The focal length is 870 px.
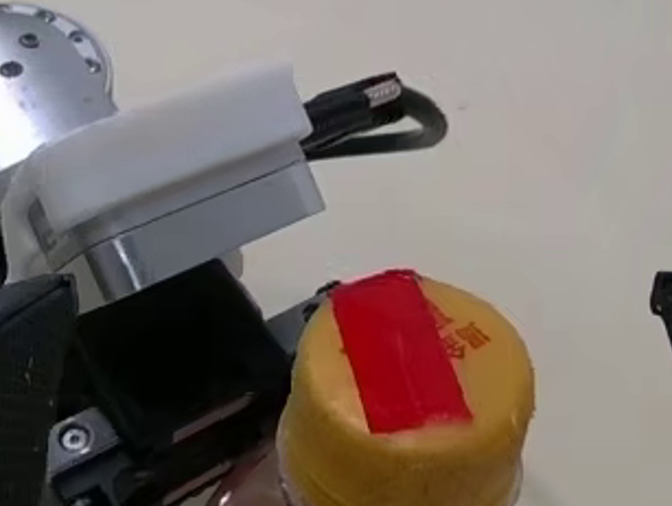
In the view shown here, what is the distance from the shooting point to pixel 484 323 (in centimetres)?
10.6

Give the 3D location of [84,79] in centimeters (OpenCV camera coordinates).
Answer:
(-6.7, -4.6, 22.4)

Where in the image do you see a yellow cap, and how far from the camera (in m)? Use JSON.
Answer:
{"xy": [406, 395], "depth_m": 0.099}

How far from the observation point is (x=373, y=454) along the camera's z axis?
0.096 m

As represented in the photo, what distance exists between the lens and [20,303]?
87mm

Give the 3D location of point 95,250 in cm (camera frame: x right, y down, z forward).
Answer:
(-3.9, 0.0, 13.9)

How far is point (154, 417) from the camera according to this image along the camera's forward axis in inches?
6.45

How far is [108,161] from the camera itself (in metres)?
0.136

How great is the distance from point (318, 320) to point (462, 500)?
0.087 feet

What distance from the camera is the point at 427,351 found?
0.103m

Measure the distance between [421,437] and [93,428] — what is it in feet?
0.297

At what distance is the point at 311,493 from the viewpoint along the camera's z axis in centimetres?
10.6

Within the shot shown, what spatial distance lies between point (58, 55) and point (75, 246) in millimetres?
106

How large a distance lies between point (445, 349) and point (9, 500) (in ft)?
0.166

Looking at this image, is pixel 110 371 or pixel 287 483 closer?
pixel 287 483

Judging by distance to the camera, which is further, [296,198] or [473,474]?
[296,198]

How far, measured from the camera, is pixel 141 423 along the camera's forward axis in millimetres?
163
